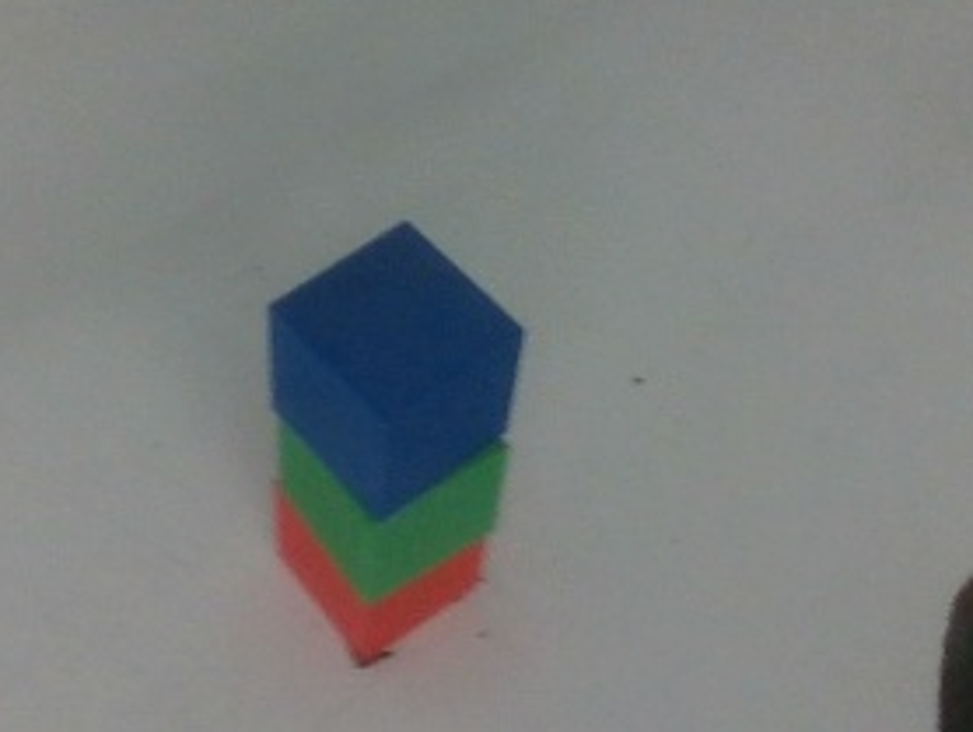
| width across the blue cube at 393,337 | 7 centimeters |
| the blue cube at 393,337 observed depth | 42 centimeters |
